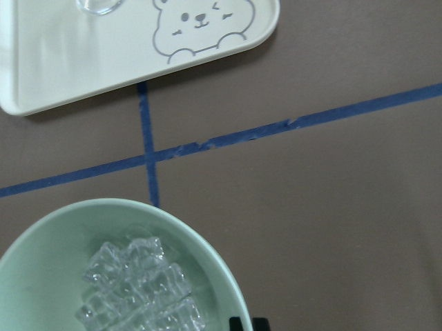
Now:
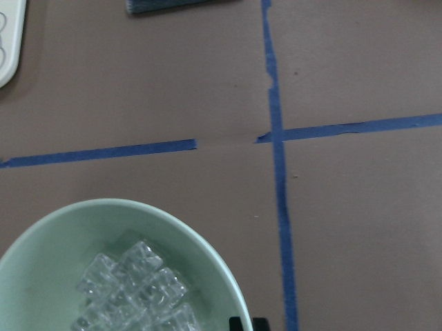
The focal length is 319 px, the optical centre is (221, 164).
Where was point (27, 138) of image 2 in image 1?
[312, 93]
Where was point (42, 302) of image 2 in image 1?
out of view
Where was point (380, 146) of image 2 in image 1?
out of view
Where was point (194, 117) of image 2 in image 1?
out of view
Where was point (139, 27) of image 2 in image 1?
out of view
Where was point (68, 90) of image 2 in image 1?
[349, 30]
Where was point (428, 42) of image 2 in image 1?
out of view
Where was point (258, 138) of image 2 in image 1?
out of view
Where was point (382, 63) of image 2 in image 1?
out of view
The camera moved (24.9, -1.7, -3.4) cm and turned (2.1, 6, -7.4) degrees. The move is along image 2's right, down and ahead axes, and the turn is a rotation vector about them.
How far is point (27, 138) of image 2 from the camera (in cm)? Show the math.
In image 1: (312, 93)
Lens distortion: small
Corrected for the turn = (312, 93) rotated by (-2.1, -6, 7.4) degrees = (284, 117)
Disparity in x = 284 - 27 = 257 px
Pixels from centre = 284 - 221 = 63 px
Depth = (focal length × move right - pixels from centre × move ahead) / disparity = (319 × 24.9 - 63 × (-3.4)) / 257 = (7943.1 - (-214.2)) / 257 = 8157.3 / 257 = 31.7 cm
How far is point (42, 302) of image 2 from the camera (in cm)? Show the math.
In image 1: out of view, so can't triangulate
Depth ≈ 19.4 cm
